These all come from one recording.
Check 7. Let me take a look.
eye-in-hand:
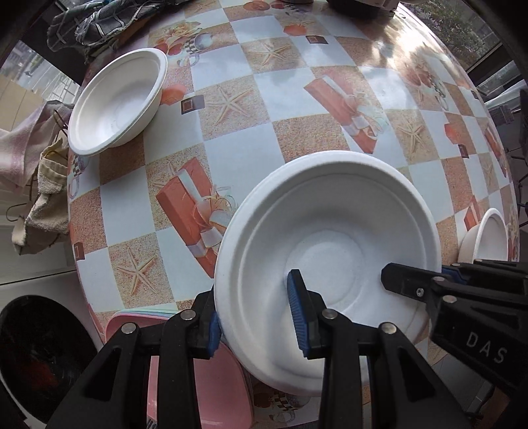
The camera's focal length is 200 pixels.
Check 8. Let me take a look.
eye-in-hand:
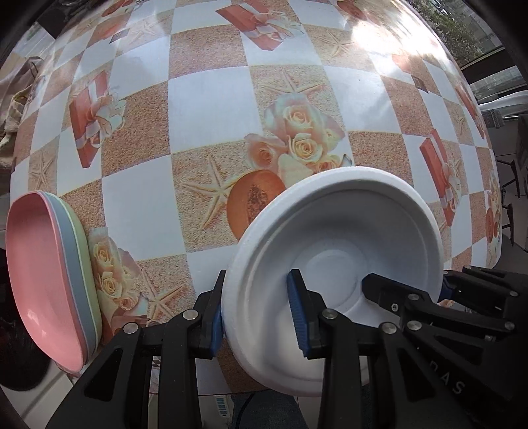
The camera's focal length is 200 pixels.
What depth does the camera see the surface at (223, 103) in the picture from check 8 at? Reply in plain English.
Around 10.6 cm.
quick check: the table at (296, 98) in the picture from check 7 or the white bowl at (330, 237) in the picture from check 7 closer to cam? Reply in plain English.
That's the white bowl.
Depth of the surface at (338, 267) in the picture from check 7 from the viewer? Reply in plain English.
It's 12.5 cm away.
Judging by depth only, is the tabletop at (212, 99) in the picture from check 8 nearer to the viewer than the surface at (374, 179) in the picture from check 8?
Nope
